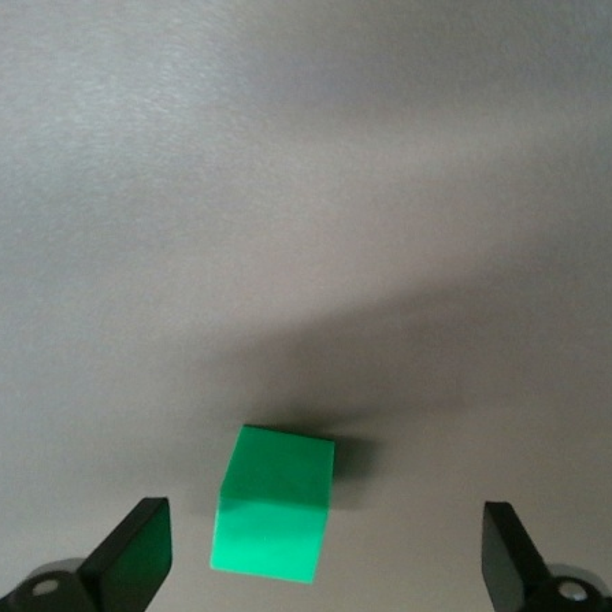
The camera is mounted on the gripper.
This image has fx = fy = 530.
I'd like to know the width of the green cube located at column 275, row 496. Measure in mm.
It measures about 34 millimeters.
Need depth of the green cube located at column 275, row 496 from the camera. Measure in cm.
It's 16.6 centimeters away.
